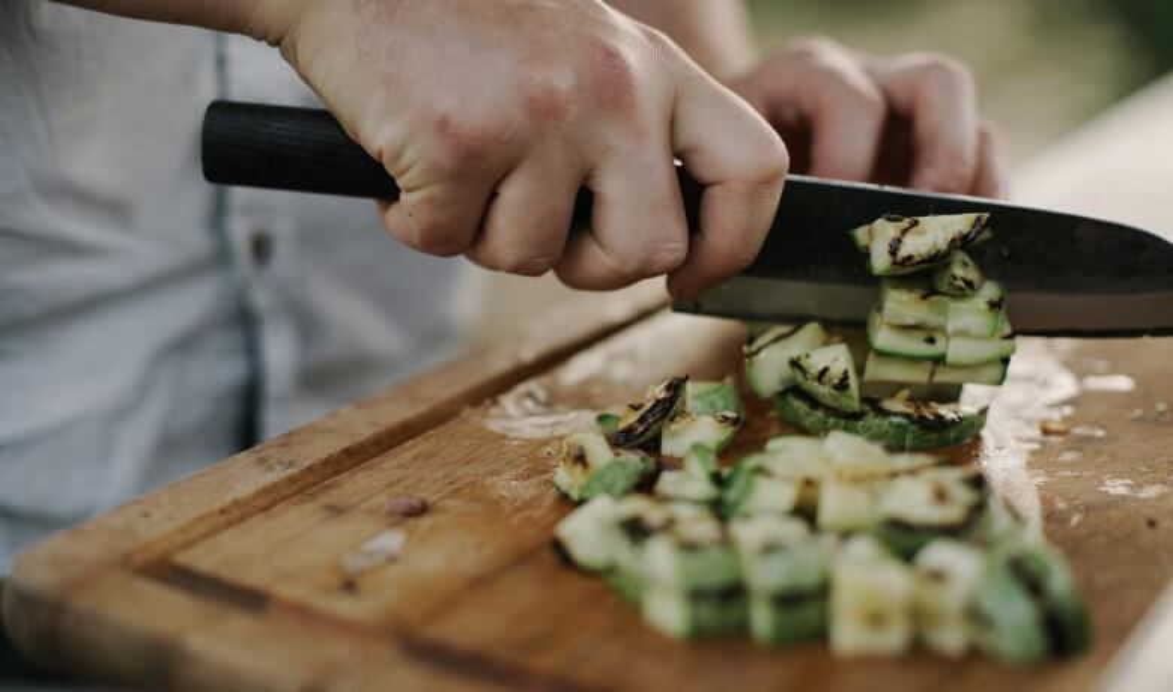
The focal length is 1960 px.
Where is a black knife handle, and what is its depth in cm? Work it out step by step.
Location: (318, 155)
Opposite edges: (200, 142), (692, 214)
Span in pixels = √((692 − 200)² + (214 − 142)²) = 497 px
Real span ≈ 12.5 cm
Distance = focal length × real span ÷ span in pixels = 1960 × 12.5 ÷ 497 = 49.3 cm
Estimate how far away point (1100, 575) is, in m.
0.436
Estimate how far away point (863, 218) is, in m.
0.513
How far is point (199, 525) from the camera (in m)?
0.457
